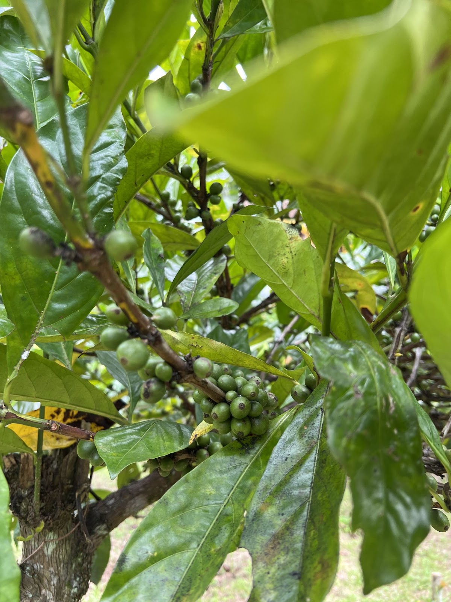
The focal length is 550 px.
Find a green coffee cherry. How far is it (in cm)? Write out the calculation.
Position in the image: (36, 242)
Opposite edges: (20, 233), (53, 251)
Size in the image = √((53 − 20)² + (251 − 233)²) = 38 px
Real size ≈ 1.6 cm
Depth = focal length × real size ÷ size in the image = 550 × 1.6 ÷ 38 = 23.2 cm
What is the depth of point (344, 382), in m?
0.247
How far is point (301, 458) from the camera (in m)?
0.319
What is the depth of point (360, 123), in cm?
16.9
